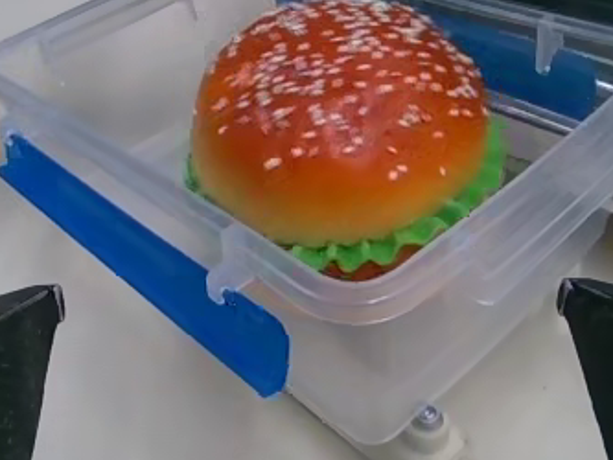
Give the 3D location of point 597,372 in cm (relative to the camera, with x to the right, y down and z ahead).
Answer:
(3.7, 1.8, 9.3)

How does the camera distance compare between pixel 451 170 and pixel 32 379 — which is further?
pixel 451 170

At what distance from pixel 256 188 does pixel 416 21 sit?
0.251 ft

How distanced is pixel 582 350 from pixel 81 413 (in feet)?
0.663

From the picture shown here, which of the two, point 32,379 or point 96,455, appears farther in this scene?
point 96,455

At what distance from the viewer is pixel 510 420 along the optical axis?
226mm

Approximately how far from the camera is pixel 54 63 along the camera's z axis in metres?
0.257

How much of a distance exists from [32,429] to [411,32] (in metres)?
0.169

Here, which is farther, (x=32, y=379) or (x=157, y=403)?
(x=157, y=403)

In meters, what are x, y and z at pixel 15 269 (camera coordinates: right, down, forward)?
(-0.131, 0.018, 0.321)

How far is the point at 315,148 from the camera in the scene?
19.7cm

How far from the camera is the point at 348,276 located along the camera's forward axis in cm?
20.7

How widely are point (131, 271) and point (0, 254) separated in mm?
159

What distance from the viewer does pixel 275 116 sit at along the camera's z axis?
20.3 cm

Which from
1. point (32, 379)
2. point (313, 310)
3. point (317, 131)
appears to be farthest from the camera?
point (317, 131)

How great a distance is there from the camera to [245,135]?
20.5 centimetres

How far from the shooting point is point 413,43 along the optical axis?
0.216m

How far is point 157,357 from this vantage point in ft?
0.884

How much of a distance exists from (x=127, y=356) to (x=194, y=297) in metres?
0.099

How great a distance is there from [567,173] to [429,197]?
36mm

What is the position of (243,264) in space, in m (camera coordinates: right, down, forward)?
(-0.014, 0.008, 0.162)

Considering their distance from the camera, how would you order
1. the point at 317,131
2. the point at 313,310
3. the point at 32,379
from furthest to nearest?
the point at 317,131, the point at 313,310, the point at 32,379

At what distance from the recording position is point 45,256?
1.064 feet
